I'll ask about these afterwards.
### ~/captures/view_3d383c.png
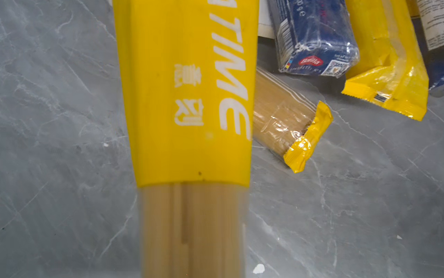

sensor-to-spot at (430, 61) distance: 294mm
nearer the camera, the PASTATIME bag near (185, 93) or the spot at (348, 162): The PASTATIME bag near (185, 93)
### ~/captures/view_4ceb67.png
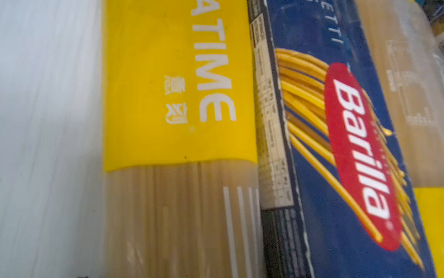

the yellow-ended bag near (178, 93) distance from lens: 101mm
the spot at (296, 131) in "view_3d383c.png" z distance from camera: 283mm
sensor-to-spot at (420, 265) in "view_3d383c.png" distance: 288mm
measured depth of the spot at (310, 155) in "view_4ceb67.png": 110mm
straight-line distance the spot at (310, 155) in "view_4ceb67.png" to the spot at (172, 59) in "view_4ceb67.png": 75mm
